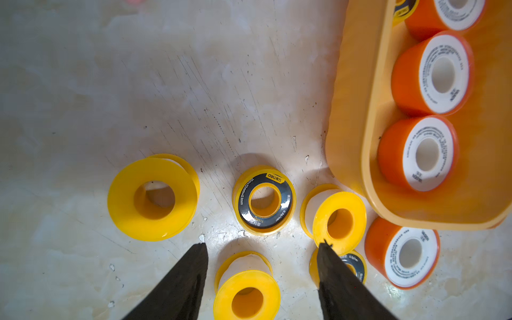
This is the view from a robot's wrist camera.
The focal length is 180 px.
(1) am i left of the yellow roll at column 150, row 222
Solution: no
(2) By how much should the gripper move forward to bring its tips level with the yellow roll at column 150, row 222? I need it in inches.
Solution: 1.2 inches
